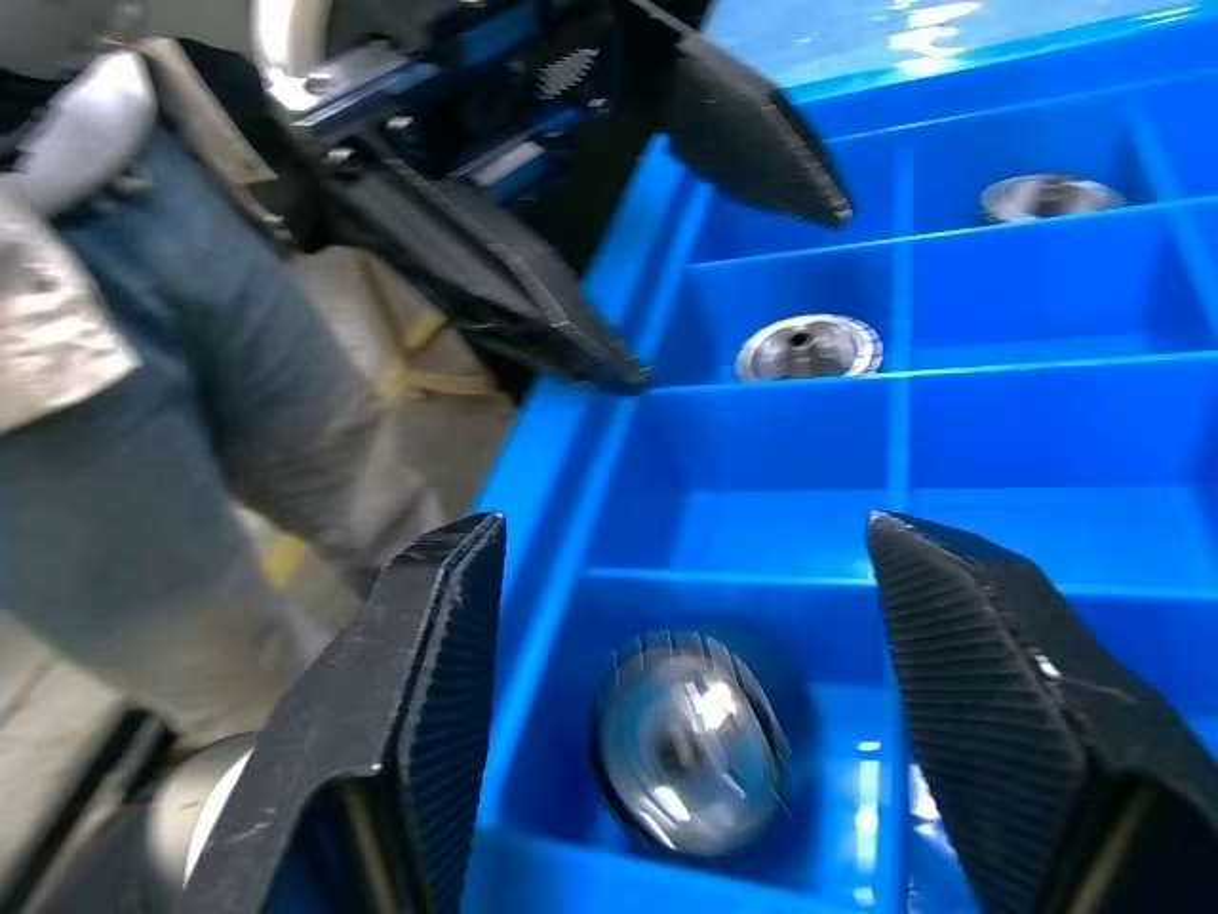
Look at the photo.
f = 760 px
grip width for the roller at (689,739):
1.2 in
